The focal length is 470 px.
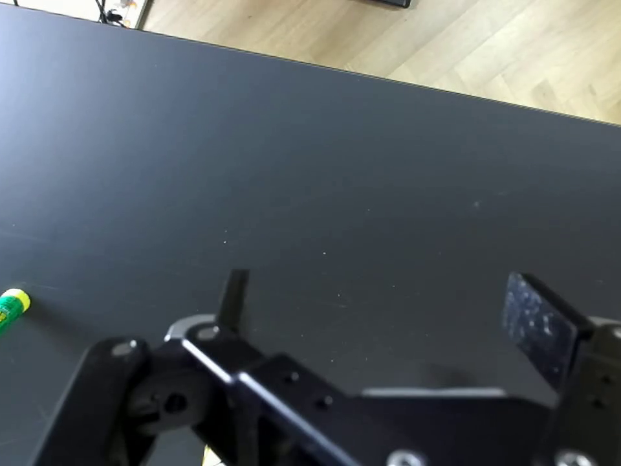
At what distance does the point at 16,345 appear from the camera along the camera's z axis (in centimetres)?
57.2

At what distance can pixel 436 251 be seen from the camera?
59.9 centimetres

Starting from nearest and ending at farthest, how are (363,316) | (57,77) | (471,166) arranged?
1. (57,77)
2. (471,166)
3. (363,316)

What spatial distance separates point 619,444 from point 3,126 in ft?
1.912

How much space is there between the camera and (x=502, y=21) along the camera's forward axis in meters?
1.284

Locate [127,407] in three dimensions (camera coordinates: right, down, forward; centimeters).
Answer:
(-3.6, 3.5, 9.3)

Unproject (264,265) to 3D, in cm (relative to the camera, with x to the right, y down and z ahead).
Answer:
(-5.7, 3.9, 57.8)

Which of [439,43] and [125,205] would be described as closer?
[125,205]

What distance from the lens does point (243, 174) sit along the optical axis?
0.542 m

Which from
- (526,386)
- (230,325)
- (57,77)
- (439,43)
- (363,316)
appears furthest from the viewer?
(439,43)

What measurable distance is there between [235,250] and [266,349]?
0.463 ft

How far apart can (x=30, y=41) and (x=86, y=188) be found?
157mm

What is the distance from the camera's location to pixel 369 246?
587mm

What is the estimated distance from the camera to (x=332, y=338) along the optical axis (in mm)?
620

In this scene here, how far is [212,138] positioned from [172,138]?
4.4 cm

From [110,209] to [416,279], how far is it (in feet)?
1.246

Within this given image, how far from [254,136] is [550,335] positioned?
0.438 m

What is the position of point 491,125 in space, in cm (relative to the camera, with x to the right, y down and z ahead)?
(21.0, -12.5, 56.1)

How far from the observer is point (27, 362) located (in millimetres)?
580

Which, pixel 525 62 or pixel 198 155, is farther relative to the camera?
pixel 525 62

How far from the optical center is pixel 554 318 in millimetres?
134

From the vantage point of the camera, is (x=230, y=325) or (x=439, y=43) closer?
(x=230, y=325)

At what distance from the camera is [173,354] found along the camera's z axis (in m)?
0.113
